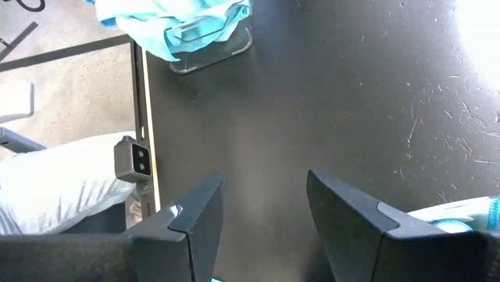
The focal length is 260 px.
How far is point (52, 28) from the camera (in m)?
1.65
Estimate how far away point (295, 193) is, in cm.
33.7
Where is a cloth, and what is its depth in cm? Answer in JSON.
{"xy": [61, 186], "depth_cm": 57.5}
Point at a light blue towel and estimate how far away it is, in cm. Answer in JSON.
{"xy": [143, 18], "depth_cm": 31.0}
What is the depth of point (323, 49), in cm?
40.1
